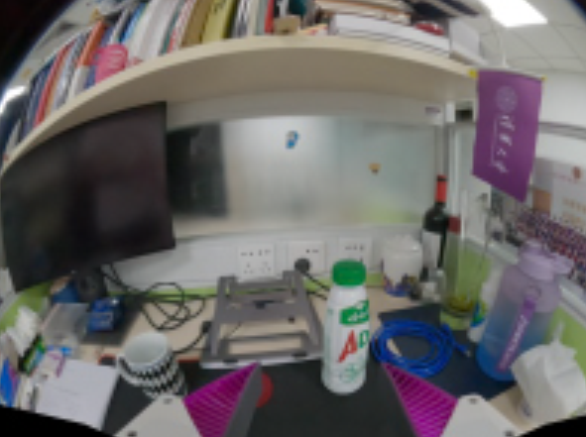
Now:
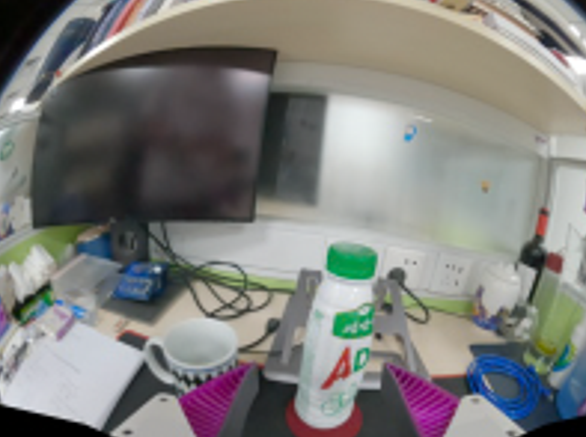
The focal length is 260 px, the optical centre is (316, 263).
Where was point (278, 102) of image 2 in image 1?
[179, 139]
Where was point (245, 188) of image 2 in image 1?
[163, 222]
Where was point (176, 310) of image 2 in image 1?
[135, 330]
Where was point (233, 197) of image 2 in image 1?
[155, 232]
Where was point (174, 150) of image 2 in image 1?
[104, 205]
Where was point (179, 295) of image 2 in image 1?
[136, 318]
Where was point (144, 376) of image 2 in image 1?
[122, 385]
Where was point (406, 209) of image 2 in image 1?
[300, 207]
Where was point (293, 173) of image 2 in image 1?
[199, 199]
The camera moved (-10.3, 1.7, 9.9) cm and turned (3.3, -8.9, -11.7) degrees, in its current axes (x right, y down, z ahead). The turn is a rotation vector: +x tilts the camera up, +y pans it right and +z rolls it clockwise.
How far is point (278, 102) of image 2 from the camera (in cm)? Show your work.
Same point in image 1: (179, 139)
Lens distortion: too large to triangulate
Depth by eye ≈ 42.9 cm
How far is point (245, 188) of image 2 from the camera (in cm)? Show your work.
Same point in image 1: (163, 222)
Lens distortion: too large to triangulate
Depth by eye ≈ 41.9 cm
